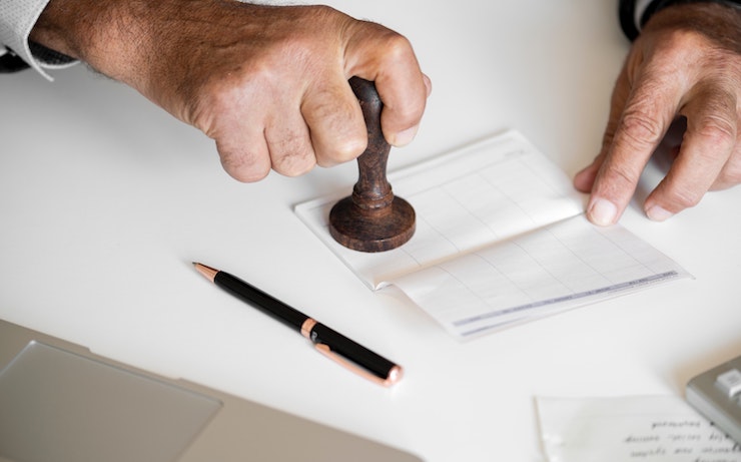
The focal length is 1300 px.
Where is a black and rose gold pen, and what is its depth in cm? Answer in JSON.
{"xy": [309, 329], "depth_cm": 62.7}
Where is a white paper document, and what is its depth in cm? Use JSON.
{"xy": [497, 240], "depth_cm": 69.3}
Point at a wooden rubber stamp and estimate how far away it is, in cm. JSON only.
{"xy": [372, 189], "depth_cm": 68.7}
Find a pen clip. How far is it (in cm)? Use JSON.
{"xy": [358, 369], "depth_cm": 61.2}
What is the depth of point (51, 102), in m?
0.799
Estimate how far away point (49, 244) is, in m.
0.692
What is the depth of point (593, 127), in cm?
78.2
